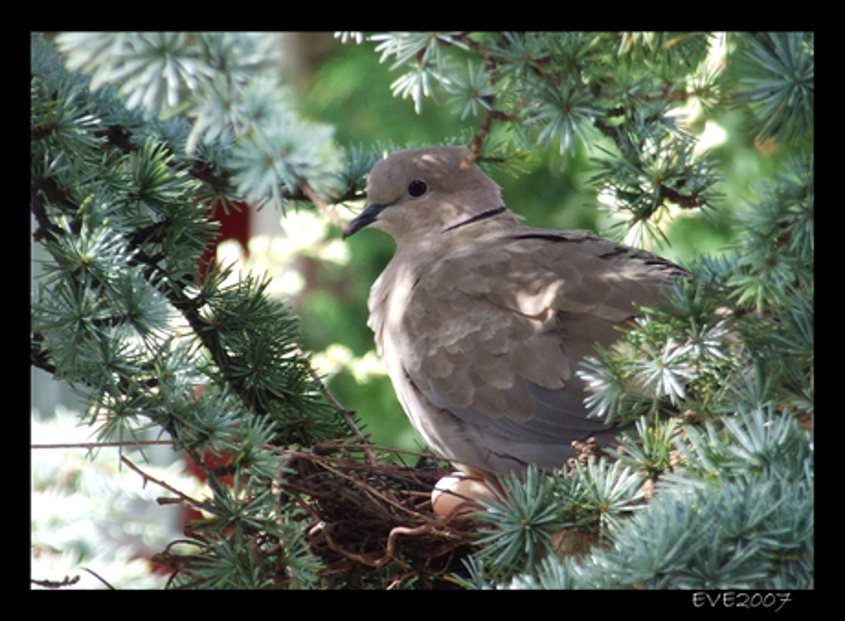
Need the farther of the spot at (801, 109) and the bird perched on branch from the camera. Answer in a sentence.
Between the spot at (801, 109) and the bird perched on branch, the one lying at greater depth is the bird perched on branch.
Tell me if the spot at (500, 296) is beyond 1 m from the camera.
nope
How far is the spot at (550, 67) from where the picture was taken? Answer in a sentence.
Seen from the camera, the spot at (550, 67) lies at a depth of 0.41 m.
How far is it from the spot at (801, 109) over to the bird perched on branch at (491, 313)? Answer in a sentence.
The spot at (801, 109) and the bird perched on branch at (491, 313) are 0.18 m apart.
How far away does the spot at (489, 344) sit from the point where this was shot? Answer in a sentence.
The estimated depth of the spot at (489, 344) from the camera is 0.53 m.
